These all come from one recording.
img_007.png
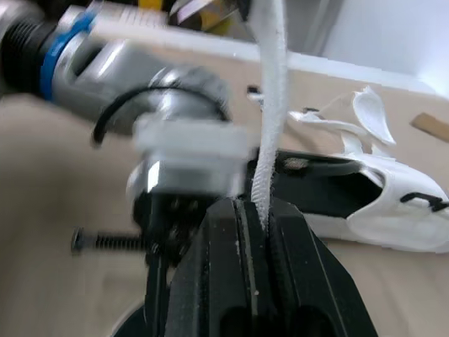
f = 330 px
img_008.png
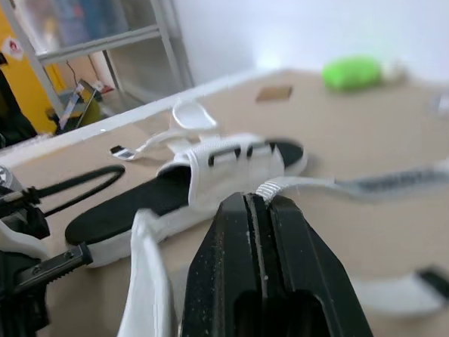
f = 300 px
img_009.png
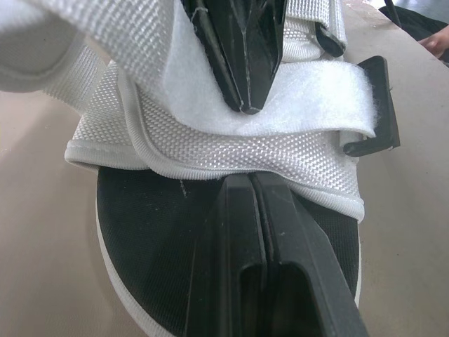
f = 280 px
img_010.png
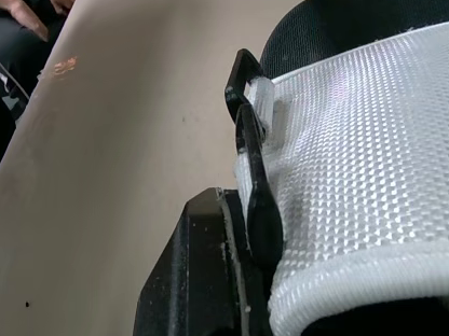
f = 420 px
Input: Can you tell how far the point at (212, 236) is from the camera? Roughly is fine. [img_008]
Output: Roughly 7 cm.
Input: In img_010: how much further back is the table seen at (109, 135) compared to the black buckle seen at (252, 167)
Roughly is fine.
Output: The table seen at (109, 135) sits 13 cm further back.
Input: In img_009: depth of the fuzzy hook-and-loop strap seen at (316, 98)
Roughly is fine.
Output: Close to 9 cm.
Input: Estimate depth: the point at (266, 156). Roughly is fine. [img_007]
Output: 8 cm, roughly.
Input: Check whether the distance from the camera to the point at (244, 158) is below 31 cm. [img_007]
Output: yes
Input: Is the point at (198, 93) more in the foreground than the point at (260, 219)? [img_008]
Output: no
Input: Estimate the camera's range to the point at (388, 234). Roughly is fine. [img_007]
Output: The camera is 30 cm from the point at (388, 234).
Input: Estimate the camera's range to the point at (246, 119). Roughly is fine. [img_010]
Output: That's 8 cm.
